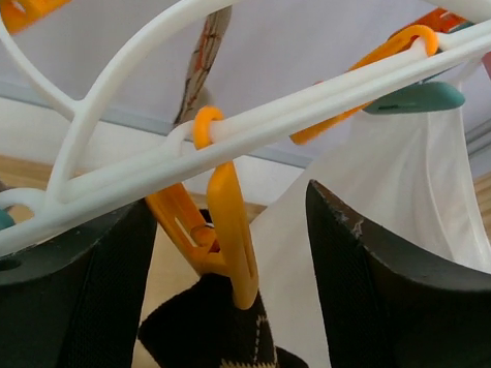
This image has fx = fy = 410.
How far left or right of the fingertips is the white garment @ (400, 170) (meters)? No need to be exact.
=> 0.14 meters right.
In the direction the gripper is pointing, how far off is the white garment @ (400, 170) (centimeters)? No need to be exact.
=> Roughly 11 centimeters.
